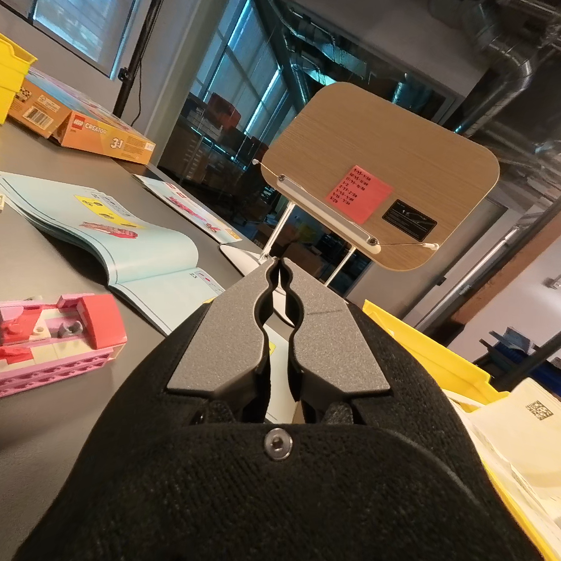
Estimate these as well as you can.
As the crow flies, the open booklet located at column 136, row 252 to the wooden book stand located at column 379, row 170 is 37.6 centimetres.
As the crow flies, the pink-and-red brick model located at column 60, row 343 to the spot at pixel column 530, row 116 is 393.5 centimetres.
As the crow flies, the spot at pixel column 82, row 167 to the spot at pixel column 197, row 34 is 366.5 centimetres.
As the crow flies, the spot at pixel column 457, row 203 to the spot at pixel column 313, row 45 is 431.9 centimetres.
